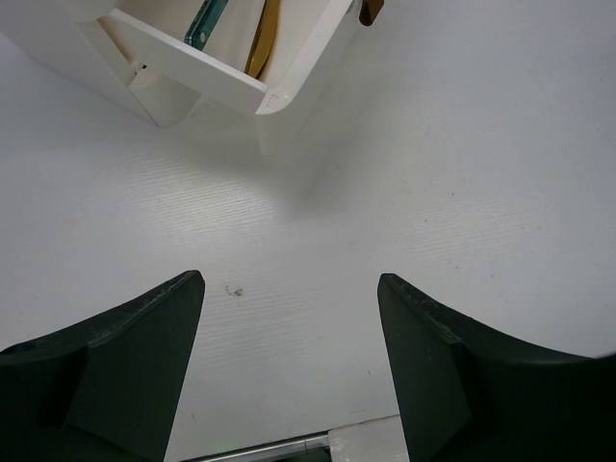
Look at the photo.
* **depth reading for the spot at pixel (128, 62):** 11.4 inches
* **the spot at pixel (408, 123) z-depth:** 15.1 inches
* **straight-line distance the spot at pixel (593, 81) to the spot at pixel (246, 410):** 19.0 inches
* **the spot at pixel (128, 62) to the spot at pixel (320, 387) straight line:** 12.5 inches
